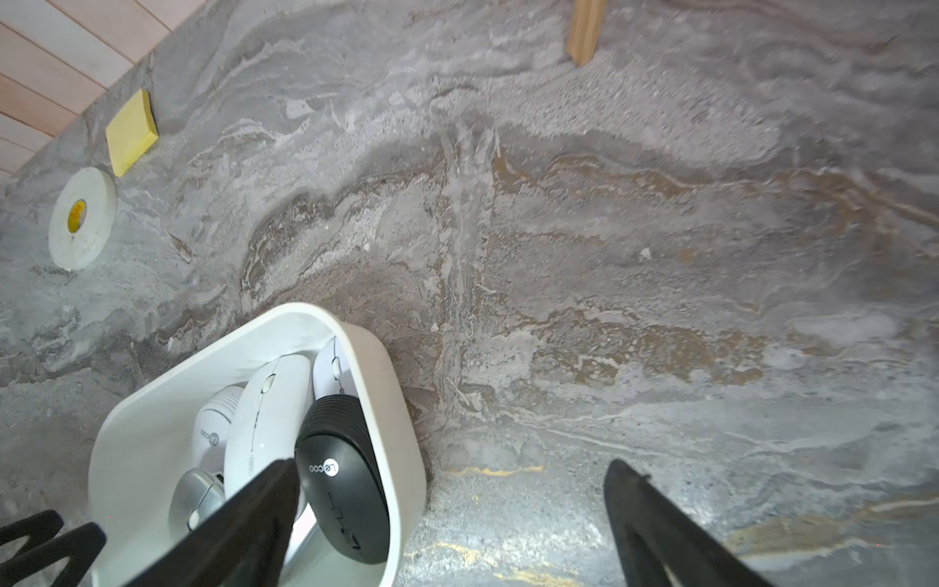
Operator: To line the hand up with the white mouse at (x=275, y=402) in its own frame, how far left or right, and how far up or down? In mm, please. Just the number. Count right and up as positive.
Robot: [-123, -80]
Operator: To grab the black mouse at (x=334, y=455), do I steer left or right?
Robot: left
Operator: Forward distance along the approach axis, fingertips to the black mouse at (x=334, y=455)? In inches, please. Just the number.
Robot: 2.5
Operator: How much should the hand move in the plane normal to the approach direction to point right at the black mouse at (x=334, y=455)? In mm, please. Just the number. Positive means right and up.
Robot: [-67, -74]
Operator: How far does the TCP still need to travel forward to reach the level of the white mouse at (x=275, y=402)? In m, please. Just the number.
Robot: 0.108
